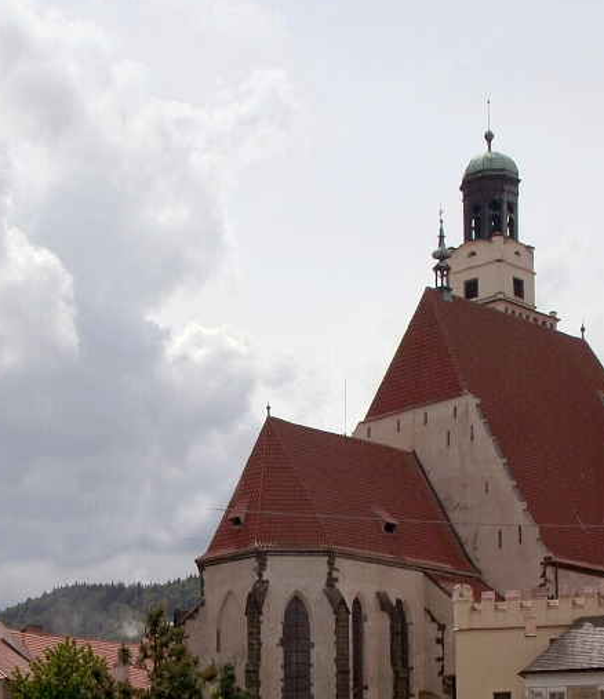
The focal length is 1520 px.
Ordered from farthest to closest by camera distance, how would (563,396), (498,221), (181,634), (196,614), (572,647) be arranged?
(498,221), (563,396), (196,614), (572,647), (181,634)

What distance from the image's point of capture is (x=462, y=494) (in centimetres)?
5631

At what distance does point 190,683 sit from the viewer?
47.7ft

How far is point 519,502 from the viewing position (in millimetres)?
54039

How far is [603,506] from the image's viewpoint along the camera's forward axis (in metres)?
59.0

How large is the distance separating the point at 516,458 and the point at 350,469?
6769 millimetres

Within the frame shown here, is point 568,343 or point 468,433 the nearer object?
point 468,433

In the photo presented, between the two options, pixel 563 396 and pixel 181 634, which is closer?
pixel 181 634

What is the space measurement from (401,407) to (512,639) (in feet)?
57.9

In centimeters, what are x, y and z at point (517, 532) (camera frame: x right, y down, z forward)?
(766, 651, 5379)

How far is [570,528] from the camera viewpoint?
55.7 meters

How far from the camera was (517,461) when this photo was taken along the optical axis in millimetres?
56271

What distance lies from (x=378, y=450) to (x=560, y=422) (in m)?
9.02

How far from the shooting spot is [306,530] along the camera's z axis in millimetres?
48967

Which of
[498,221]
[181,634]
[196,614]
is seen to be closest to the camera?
[181,634]

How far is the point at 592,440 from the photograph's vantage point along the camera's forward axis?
62.7 meters

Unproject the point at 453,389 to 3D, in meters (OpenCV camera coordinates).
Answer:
(5.75, 1.53, 57.97)

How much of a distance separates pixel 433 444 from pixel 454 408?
168cm

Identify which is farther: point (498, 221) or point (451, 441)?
point (498, 221)

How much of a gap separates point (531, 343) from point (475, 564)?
12.5 metres

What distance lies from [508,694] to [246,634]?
29.7 feet

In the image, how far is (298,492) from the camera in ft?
164

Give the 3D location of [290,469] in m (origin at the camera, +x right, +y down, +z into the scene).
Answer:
(-0.39, 3.99, 50.48)
